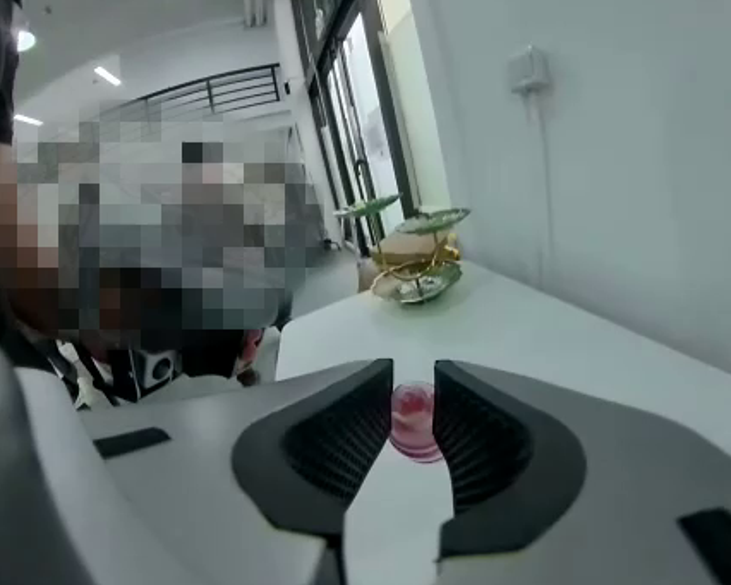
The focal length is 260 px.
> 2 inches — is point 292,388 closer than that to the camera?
no
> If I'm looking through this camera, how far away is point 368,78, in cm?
~163 centimetres
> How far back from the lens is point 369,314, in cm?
~68 centimetres
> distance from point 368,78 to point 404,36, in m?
~0.61 metres
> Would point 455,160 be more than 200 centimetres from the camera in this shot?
no
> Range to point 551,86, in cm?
~34 centimetres
